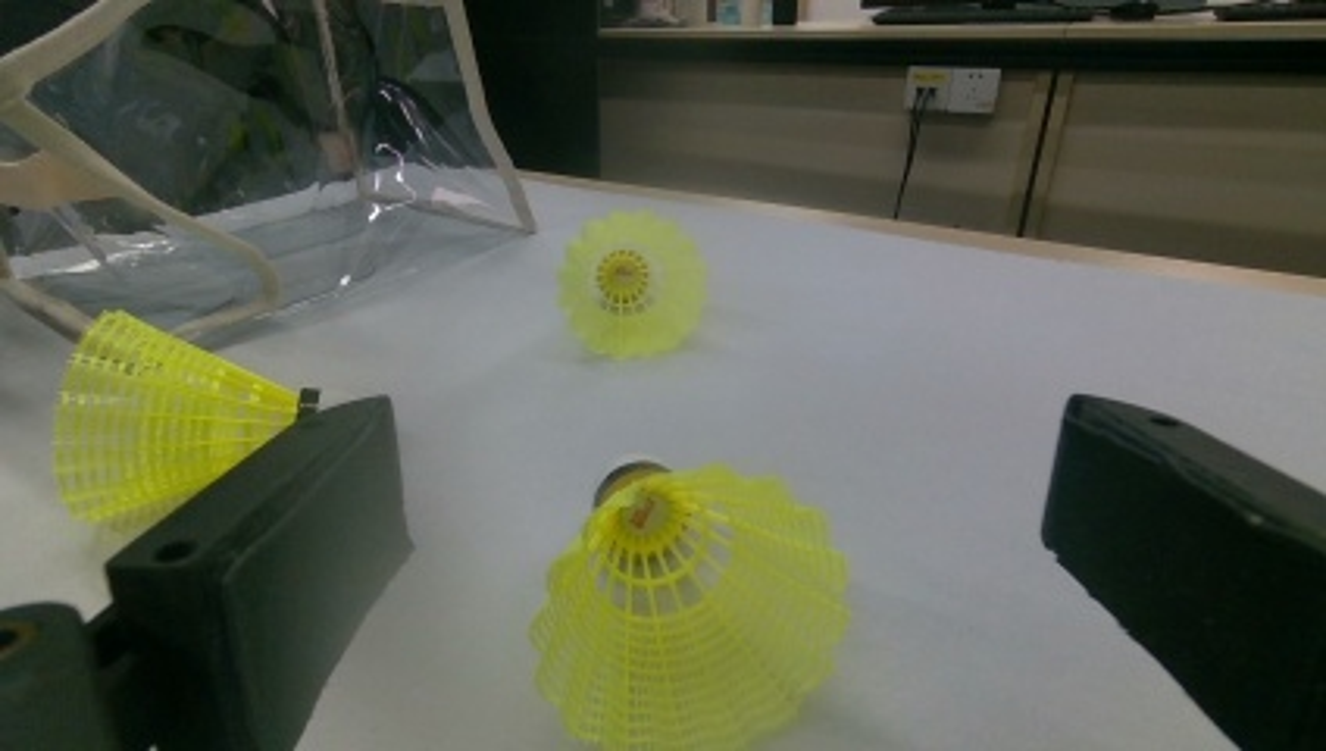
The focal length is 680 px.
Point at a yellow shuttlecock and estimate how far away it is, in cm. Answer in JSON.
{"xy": [689, 627], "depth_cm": 16.9}
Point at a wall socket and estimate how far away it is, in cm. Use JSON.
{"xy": [964, 86], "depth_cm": 127.1}
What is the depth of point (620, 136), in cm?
175.4
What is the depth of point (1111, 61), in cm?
114.2
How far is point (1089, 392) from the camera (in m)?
0.265
